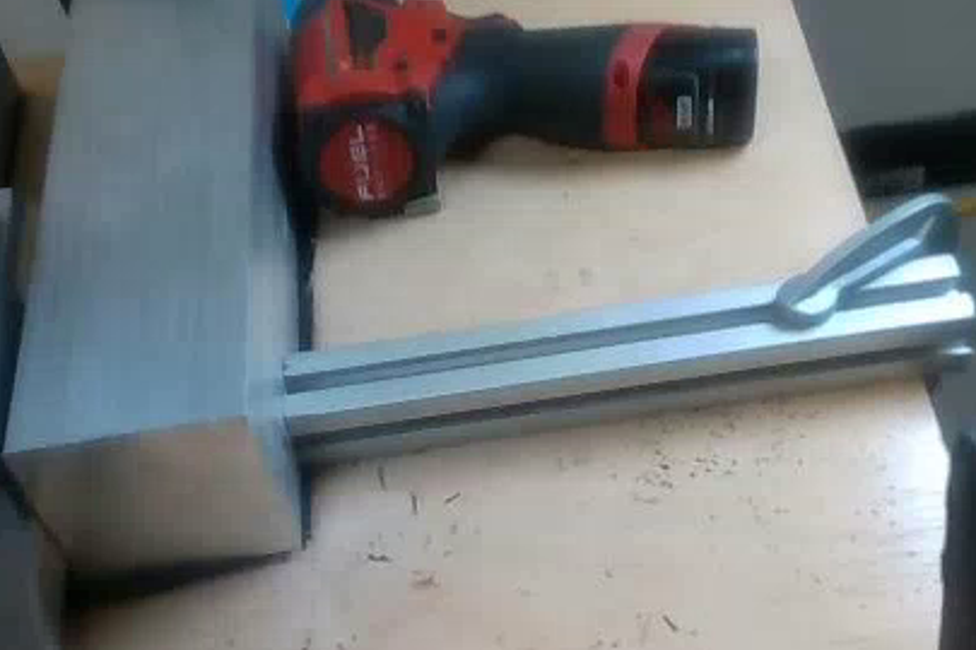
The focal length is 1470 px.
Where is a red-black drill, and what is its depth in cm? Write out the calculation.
Location: (406, 85)
Endpoints: (295, 89), (737, 145)
Size in pixels = √((737 − 295)² + (145 − 89)²) = 446 px
Real size ≈ 18.1 cm
Depth = focal length × real size ÷ size in pixels = 1470 × 18.1 ÷ 446 = 59.7 cm
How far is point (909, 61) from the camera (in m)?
1.377
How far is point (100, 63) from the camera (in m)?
0.574
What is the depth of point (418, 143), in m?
0.575
